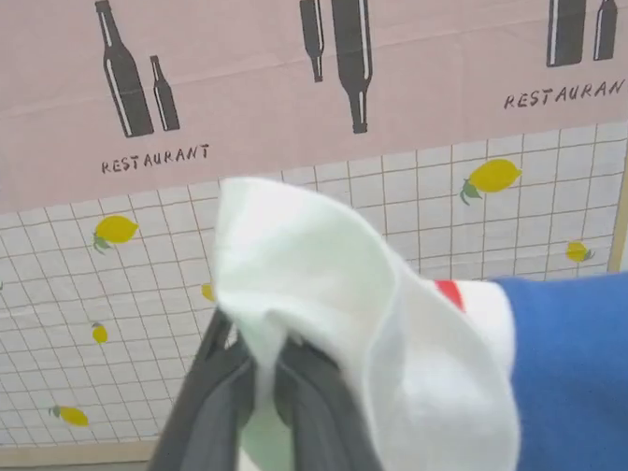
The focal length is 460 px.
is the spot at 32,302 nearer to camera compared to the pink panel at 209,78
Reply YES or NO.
NO

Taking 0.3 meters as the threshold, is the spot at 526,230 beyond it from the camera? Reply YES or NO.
YES

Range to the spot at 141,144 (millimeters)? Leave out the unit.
656

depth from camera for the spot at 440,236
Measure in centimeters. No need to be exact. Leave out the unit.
75

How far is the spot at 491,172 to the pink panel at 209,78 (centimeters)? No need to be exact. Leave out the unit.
43

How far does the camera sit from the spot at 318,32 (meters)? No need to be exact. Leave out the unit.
0.62

